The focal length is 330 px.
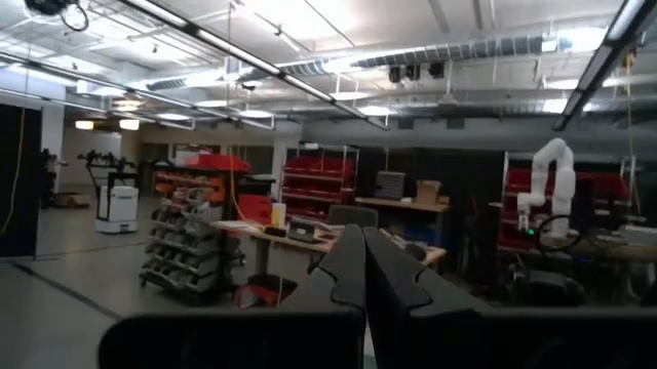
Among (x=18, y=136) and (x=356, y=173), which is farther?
(x=356, y=173)

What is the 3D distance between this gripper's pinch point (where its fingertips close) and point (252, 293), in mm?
2927

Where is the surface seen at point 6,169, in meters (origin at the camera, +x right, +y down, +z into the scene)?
(-3.392, -0.186, 3.445)

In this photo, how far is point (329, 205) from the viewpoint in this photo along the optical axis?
5051mm

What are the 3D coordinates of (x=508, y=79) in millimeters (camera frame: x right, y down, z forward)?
(2328, -1413, 4306)

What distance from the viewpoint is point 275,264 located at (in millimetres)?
3326

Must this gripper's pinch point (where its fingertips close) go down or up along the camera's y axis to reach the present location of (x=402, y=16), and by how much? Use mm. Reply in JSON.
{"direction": "up", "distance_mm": 1942}

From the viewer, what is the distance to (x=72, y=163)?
5257mm

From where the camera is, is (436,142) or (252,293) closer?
(252,293)

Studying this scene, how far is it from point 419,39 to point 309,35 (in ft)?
4.605

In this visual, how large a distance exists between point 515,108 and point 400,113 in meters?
1.622

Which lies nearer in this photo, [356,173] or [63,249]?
[63,249]

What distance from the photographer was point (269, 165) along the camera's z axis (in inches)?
219.93

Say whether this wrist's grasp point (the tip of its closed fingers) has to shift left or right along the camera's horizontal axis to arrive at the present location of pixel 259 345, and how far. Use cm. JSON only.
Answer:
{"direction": "left", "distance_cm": 1.8}

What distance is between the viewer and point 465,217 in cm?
454.1

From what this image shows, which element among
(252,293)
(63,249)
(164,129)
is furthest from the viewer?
(164,129)

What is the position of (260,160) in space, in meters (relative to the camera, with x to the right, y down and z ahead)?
(-1.185, -0.455, 5.605)

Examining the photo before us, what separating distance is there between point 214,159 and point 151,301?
1.370 m

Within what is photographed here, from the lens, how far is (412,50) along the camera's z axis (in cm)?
395.1

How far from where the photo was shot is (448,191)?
473.2 centimetres

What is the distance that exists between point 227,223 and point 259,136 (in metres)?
3.088

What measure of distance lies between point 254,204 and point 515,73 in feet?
12.252

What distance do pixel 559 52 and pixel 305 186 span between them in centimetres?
362.0

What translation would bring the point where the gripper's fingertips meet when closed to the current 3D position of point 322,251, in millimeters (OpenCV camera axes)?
(-60, 398, 2049)

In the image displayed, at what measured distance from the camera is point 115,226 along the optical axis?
4.930m

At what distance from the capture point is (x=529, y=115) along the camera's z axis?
473.1 cm

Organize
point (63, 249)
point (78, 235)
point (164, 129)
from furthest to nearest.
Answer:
point (164, 129) > point (78, 235) > point (63, 249)
